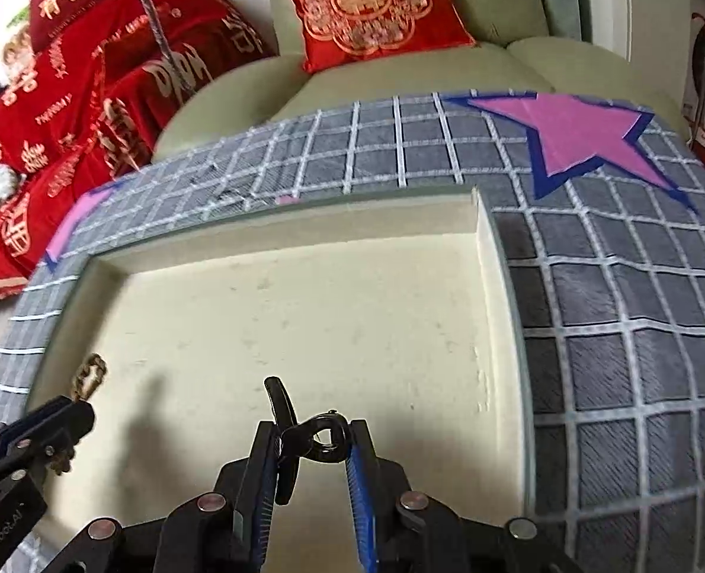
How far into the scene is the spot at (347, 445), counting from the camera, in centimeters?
roughly 10.5 centimeters

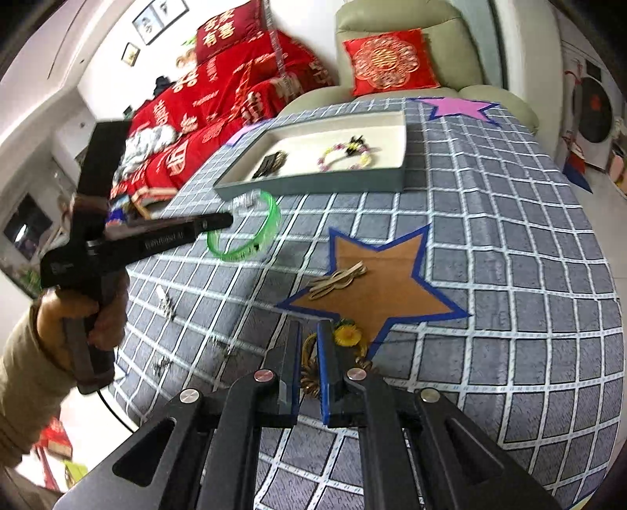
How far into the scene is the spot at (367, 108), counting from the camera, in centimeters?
roughly 45.9 centimeters

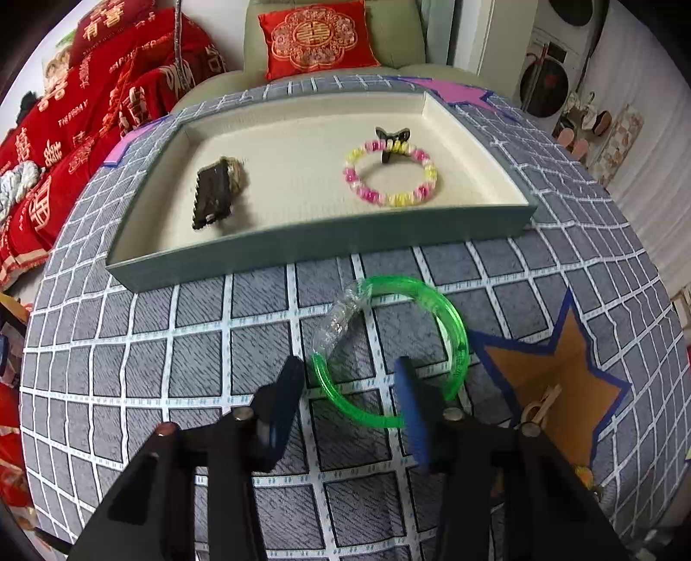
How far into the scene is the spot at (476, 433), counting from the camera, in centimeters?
roughly 6.6 centimeters

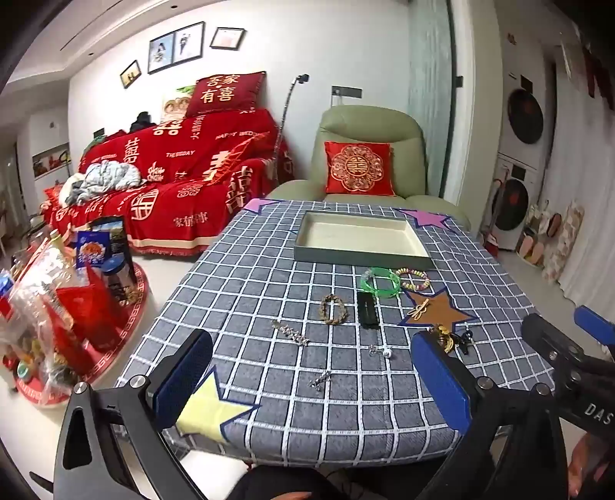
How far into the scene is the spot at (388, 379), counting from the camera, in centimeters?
roughly 26.6 centimeters

